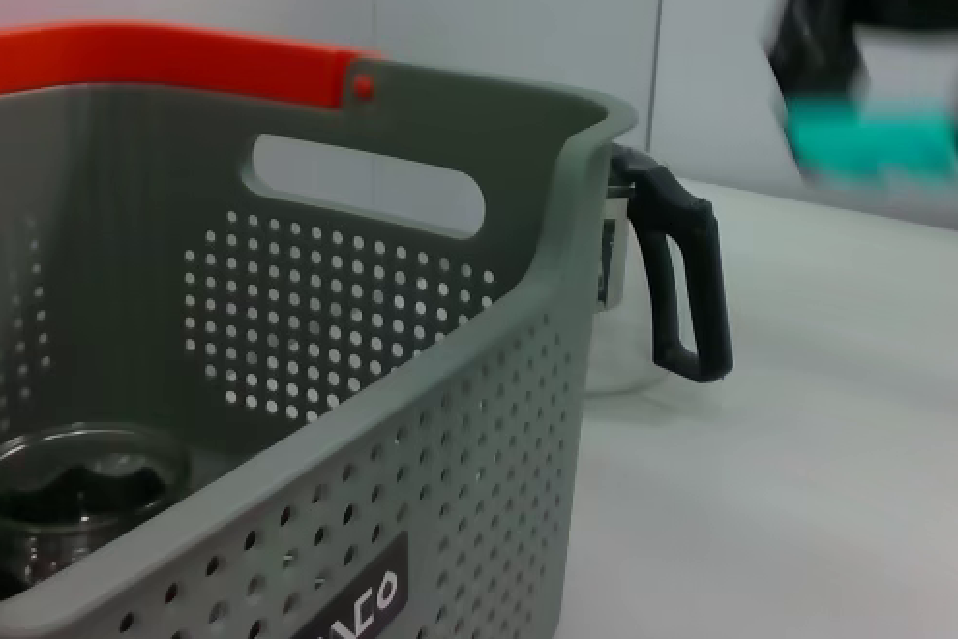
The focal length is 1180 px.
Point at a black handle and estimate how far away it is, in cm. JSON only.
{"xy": [662, 213], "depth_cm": 56.9}
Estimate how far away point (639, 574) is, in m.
0.462
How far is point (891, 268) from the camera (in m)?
0.820
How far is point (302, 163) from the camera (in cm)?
65.0
